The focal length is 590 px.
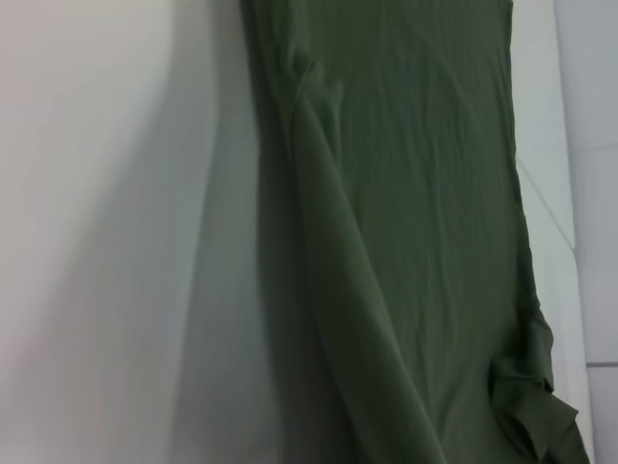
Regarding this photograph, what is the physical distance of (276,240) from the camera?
0.893ft

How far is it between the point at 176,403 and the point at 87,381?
0.04 meters

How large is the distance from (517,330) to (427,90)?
0.25 meters

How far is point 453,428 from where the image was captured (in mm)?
421

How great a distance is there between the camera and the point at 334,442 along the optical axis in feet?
0.96

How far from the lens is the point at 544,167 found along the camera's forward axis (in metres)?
0.87

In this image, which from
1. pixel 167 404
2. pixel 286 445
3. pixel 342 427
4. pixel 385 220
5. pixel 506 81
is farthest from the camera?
pixel 506 81

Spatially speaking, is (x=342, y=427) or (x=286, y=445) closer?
(x=286, y=445)

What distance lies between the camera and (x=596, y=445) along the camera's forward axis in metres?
0.91

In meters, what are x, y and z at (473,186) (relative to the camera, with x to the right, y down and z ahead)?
(0.158, -0.046, 0.545)

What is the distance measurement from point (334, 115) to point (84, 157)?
0.562 ft

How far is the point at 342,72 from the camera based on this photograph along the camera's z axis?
34.9 centimetres

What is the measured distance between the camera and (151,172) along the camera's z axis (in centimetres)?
21.3

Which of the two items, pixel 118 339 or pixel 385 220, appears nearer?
pixel 118 339

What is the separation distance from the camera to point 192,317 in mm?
221

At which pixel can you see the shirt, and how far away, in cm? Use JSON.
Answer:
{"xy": [415, 193], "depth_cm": 42.2}

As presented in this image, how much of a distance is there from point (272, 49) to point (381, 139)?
132mm

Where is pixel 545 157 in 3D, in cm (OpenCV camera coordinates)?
(36.1, -11.8, 88.4)
